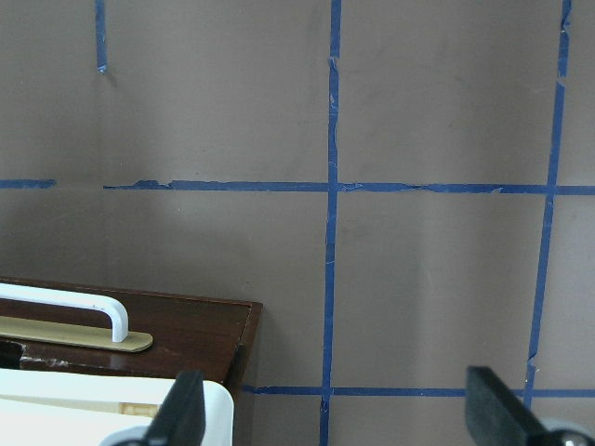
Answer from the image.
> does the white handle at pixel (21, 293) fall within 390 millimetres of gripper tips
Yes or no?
Yes
